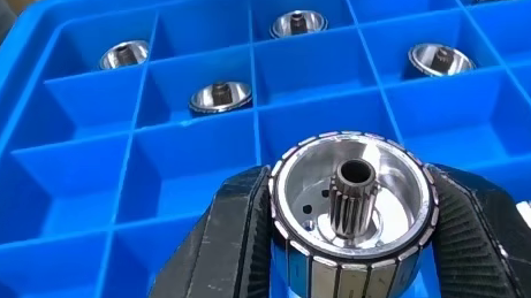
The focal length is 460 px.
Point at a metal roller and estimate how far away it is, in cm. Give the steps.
Pixel: (355, 203)
Endpoints: (273, 222), (435, 222)
Span in pixels = 435 - 273 = 162 px
True span ~ 3.0 cm
Distance = focal length * true span / span in pixels = 460 * 3.0 / 162 = 8.5 cm
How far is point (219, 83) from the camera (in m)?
0.217
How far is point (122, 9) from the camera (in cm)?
24.6
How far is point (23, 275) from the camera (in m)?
0.162
